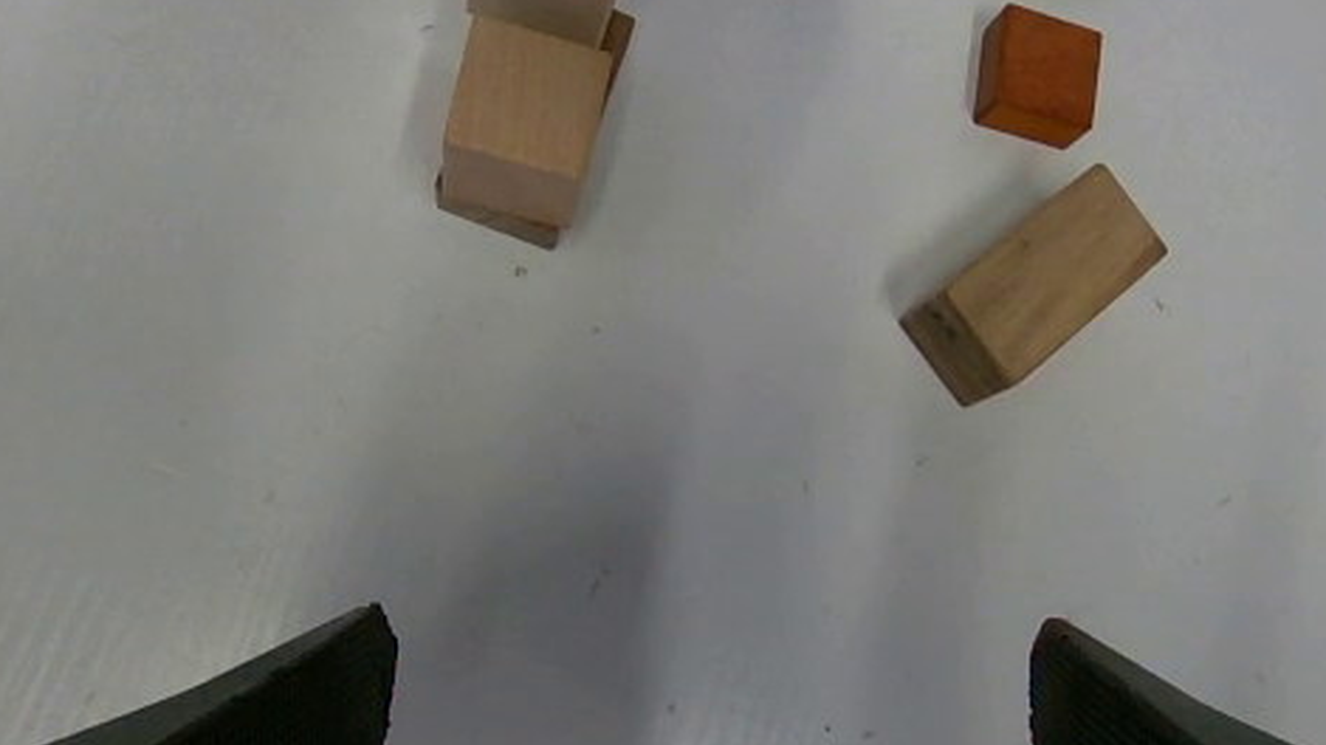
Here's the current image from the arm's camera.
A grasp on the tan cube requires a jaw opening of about 29 millimetres.
